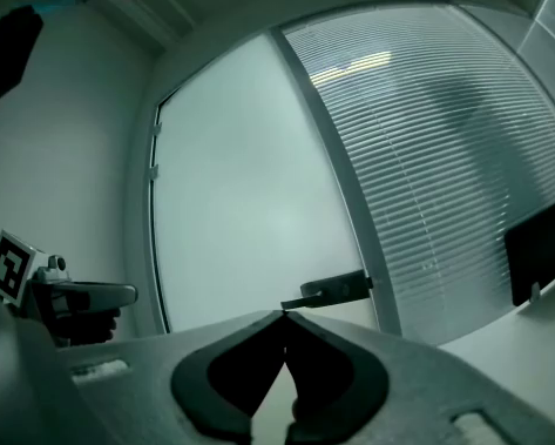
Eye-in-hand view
In camera coordinates, the handle @ column 331, row 289 has a depth of 16 inches.
The surface at column 187, row 114 sits 31 inches from the camera.
The actual distance between the surface at column 333, row 245 and the handle @ column 331, row 289 is close to 5 inches.
From where the picture was taken, the surface at column 405, row 257 is about 16 inches away.
Seen from the camera, the surface at column 336, row 86 lies further off than the surface at column 448, row 200 by about 6 inches.
